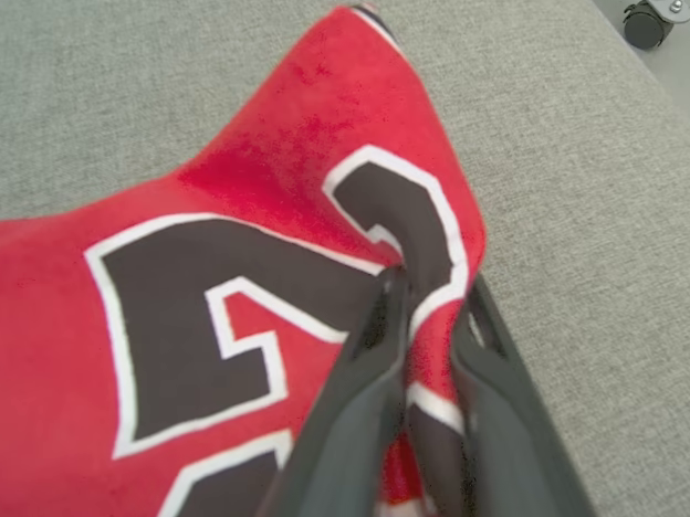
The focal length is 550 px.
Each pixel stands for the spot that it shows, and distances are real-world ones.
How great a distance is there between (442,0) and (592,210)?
114mm

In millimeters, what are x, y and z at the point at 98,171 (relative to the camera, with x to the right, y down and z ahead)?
(-78, -28, 182)

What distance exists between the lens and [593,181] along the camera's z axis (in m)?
0.18

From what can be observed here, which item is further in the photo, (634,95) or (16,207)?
(634,95)

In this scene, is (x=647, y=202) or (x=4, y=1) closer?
(x=647, y=202)

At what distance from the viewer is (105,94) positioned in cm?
19.9

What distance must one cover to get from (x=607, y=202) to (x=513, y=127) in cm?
4.3

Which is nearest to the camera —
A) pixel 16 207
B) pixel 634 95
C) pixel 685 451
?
pixel 685 451

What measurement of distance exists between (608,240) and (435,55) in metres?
0.10

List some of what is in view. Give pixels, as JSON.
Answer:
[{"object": "caster wheel", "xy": [645, 27]}]

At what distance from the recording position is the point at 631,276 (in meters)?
0.17

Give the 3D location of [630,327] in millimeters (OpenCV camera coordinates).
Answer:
(86, 21, 157)

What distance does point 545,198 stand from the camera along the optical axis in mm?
177

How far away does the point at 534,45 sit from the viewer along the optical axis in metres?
0.21

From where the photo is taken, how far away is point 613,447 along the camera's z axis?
141 mm

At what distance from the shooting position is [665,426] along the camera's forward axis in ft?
0.47

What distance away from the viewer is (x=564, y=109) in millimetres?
197

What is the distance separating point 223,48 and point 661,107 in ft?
0.56
